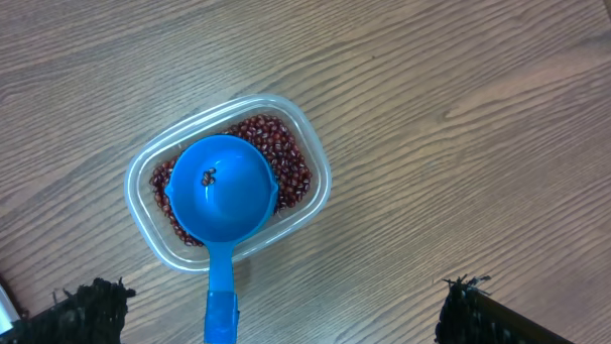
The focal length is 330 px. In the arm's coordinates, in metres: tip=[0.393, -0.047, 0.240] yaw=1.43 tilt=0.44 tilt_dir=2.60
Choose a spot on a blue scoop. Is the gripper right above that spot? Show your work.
Blue scoop: at (222, 210)
Where the gripper would land: (249, 215)
Offset right in the picture ≈ -0.024 m
Offset up in the picture ≈ 0.003 m
Picture right, in the arm's axes = (cos(yaw), sin(yaw)) = (cos(1.43), sin(1.43)) = (0.140, 0.990)
Picture up, in the arm's axes = (-sin(yaw), cos(yaw)) = (-0.990, 0.140)
Move = offset right × picture right + offset up × picture up = -0.024 × (0.140, 0.990) + 0.003 × (-0.990, 0.140) = (-0.006, -0.023) m
New position = tip + move = (0.393, -0.047) + (-0.006, -0.023) = (0.387, -0.070) m
Length of the move = √((-0.006)² + (-0.023)²) = 0.024 m
Lined up (within 0.02 m)? 0.024 ≥ 0.02, so no
